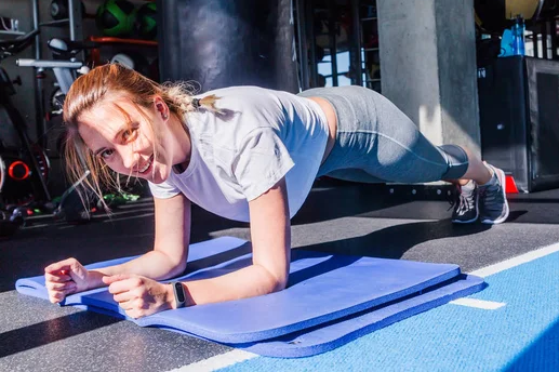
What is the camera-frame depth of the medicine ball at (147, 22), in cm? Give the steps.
Edge pixels: (148, 2), (148, 39)
True size across the view ≈ 33.0 cm
Size in the image = 39 - 2 = 37 px
Focal length ≈ 600 px
Distance from the camera = focal length * true size / size in the image = 600 * 33.0 / 37 = 535.1 cm
